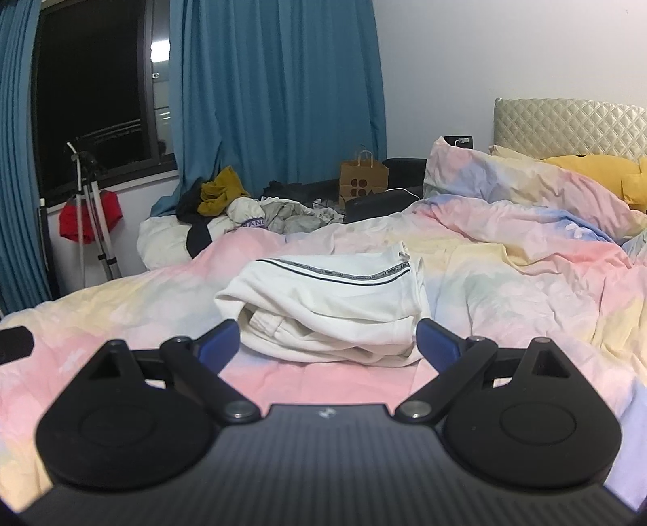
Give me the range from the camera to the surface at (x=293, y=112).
Somewhere near 1.70 m.
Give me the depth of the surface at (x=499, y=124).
Roughly 1.15 m from the viewpoint.
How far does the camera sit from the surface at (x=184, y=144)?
I'd say 1.40 m.
